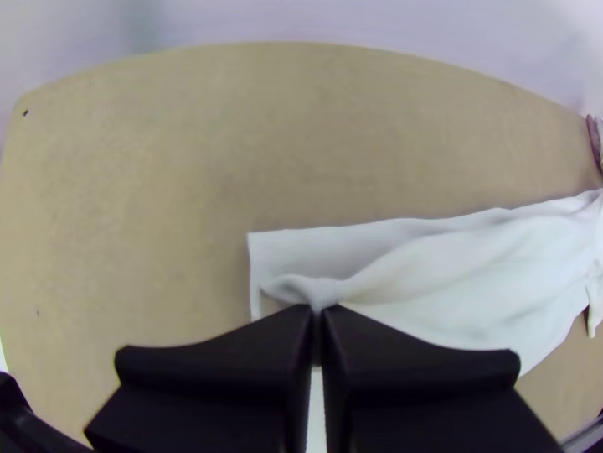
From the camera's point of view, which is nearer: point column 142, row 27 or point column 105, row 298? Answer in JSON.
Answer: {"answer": "point column 105, row 298"}
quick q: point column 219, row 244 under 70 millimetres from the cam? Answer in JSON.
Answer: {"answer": false}
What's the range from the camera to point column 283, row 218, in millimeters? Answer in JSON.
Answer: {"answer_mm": 192}
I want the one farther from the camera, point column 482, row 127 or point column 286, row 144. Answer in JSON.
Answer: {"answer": "point column 482, row 127"}
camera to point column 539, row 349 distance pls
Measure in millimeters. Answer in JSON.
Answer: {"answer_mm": 201}
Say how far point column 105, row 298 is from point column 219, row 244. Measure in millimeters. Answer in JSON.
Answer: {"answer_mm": 90}
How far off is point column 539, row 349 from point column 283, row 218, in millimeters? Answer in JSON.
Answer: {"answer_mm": 288}
